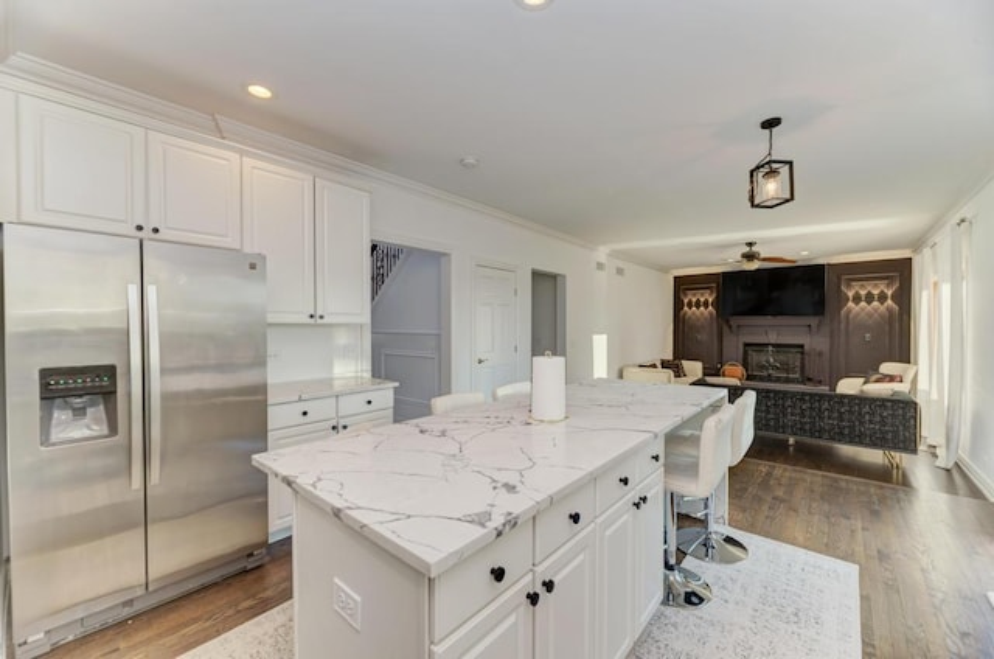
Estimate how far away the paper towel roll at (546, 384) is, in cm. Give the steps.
Edges: (548, 354), (548, 422)
Physical size ≈ 30.8 cm
Size in the image = 422 - 354 = 68 px
Focal length ≈ 440 px
Depth = focal length × physical size / size in the image = 440 × 30.8 / 68 = 199.3 cm
